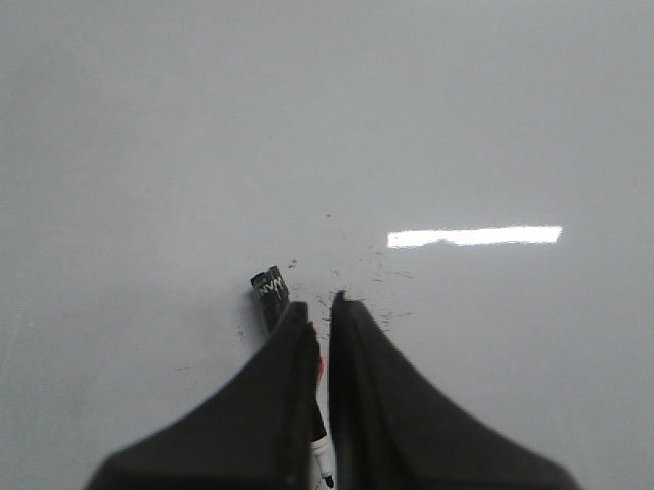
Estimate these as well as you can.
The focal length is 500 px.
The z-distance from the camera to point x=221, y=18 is 14 inches.
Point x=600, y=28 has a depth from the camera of 14 inches.
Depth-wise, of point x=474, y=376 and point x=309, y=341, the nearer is point x=309, y=341.
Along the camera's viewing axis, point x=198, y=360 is 13 inches out.
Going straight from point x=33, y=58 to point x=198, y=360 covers 10 inches.
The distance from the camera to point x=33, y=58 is 15 inches.
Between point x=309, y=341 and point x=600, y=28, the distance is 14 inches.
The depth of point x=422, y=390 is 3 inches.
